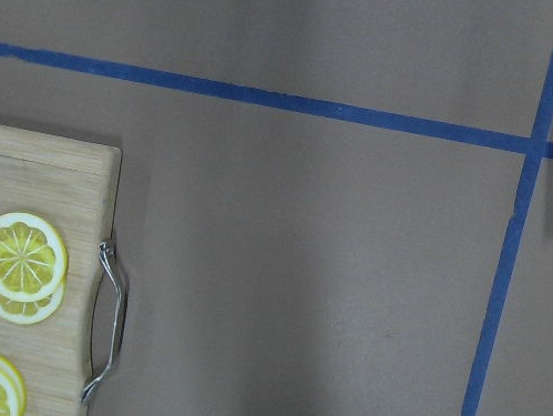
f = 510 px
The point at [402, 57] has a depth from the camera of 31.5 cm.
Of the point at [18, 17] and the point at [507, 17], the more distant from the viewpoint is the point at [18, 17].
The camera is separated from the point at [524, 298] by 31.9 cm.
From the look of it, the point at [200, 389] is 36.0 cm from the camera.
The z-distance from the camera to the point at [174, 408] is 36.4 cm.
Seen from the camera, the point at [115, 47] lies at a depth of 34.1 cm.
The vector from the point at [524, 298] to the point at [507, 17] has a length of 17.5 cm.
